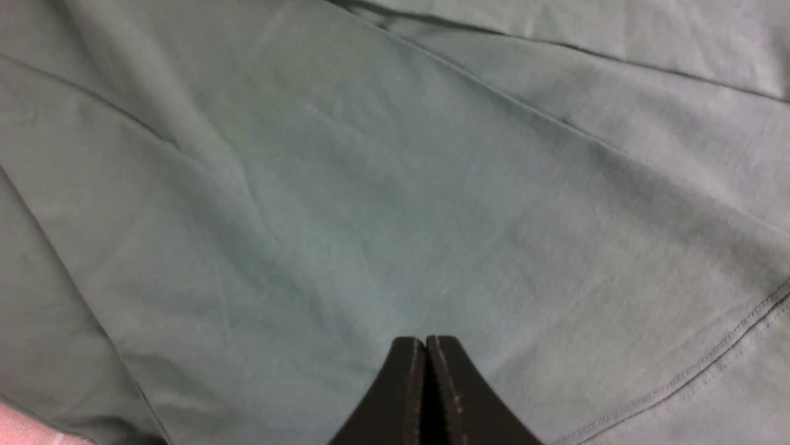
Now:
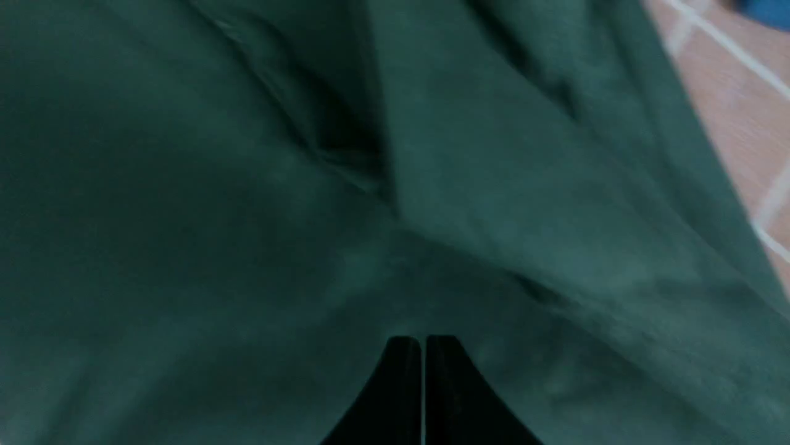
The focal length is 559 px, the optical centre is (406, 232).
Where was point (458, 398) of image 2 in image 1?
on the gripper
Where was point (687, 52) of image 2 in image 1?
out of view
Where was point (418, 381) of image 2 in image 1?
on the gripper
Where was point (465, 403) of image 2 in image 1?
on the gripper
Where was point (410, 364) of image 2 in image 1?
on the gripper
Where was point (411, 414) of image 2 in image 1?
on the gripper
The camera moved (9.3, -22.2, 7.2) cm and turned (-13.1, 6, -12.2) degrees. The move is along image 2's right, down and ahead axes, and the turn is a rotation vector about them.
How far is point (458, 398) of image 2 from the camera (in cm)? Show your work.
In image 1: it moves with the camera, so can't triangulate
Depth by eye ≈ 8.7 cm
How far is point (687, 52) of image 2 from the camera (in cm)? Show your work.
In image 1: out of view, so can't triangulate
Depth by eye ≈ 17.5 cm
